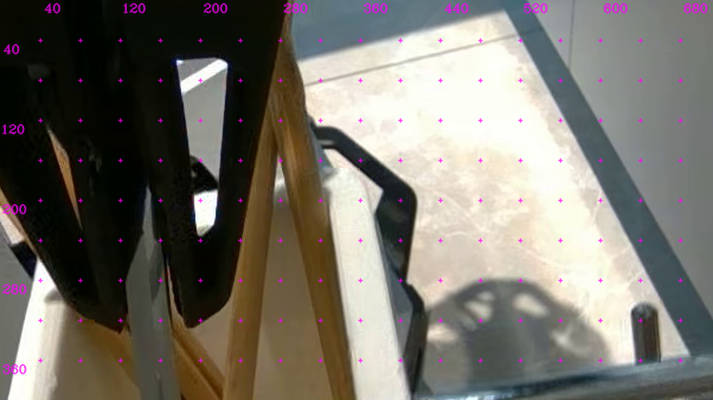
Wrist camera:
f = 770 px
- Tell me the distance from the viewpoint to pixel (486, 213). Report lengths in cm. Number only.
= 100.7
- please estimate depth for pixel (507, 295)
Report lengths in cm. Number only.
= 92.1
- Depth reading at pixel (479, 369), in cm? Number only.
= 86.1
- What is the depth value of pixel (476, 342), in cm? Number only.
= 88.0
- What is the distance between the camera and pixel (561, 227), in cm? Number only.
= 97.8
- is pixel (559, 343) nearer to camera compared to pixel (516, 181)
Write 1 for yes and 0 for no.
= 1
